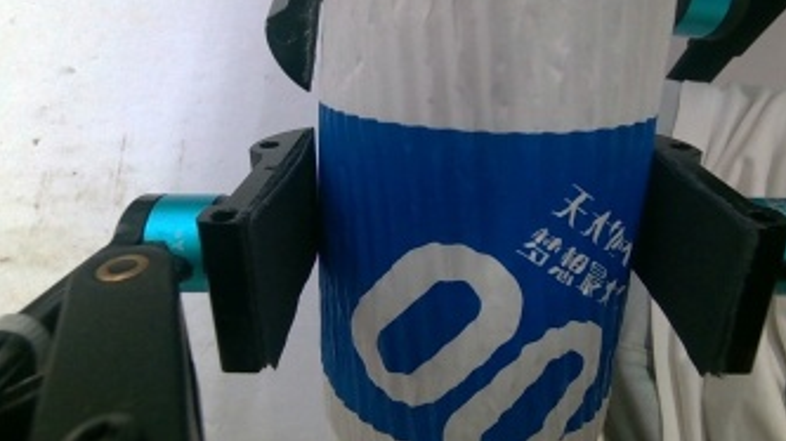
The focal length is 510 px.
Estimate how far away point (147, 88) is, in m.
0.210
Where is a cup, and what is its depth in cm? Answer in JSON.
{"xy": [496, 20], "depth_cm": 6.5}
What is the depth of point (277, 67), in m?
0.218
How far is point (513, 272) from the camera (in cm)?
7.3
